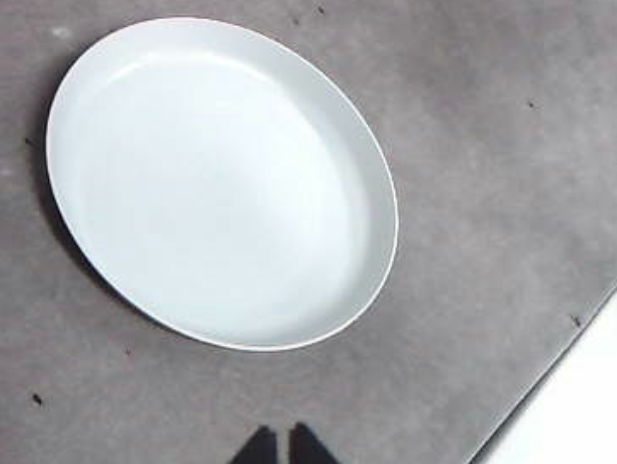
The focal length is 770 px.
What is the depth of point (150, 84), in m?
0.40
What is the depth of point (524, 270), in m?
0.47
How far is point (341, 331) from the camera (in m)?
0.40
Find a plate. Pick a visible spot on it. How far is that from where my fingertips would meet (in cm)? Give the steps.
Where the fingertips would meet: pixel (289, 448), depth ~ 12.3 cm
Plate: pixel (224, 188), depth ~ 39.8 cm
Forward = object depth - fingertip depth = 39.8 - 12.3 = 27.5 cm
Right of the fingertips ~ -3.2 cm
Down from the fingertips ~ -6.8 cm
Straight-line distance = sqrt(forward**2 + right**2 + down**2) = sqrt(27.5**2 + (-3.2)**2 + (-6.8)**2) = 28.5 cm
